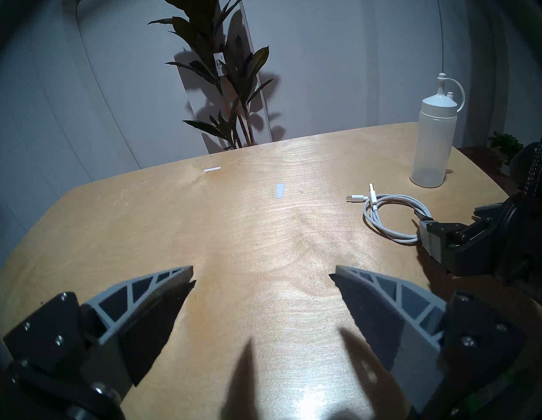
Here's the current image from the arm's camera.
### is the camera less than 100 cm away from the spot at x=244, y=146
no

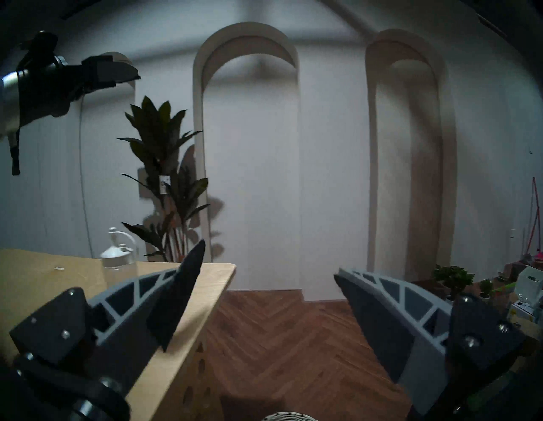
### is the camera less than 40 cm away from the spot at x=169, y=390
yes

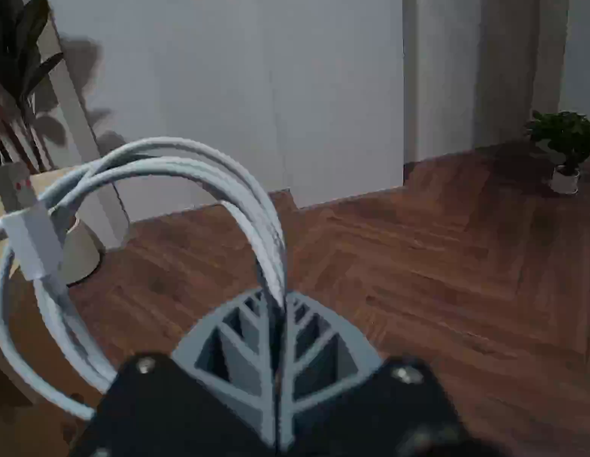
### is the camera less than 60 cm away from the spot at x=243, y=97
no

